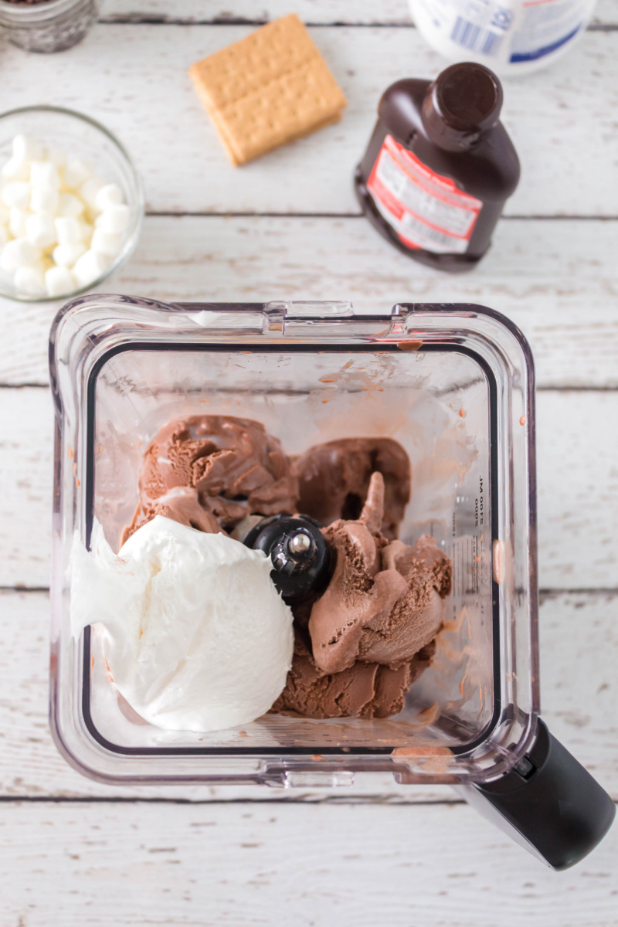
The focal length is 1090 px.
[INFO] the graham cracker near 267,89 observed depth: 58.1 cm
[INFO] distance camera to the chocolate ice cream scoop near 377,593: 44.7 cm
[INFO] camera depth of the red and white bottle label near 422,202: 53.7 cm
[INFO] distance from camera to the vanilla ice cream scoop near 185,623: 43.1 cm
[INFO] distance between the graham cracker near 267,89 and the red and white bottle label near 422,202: 11.4 cm
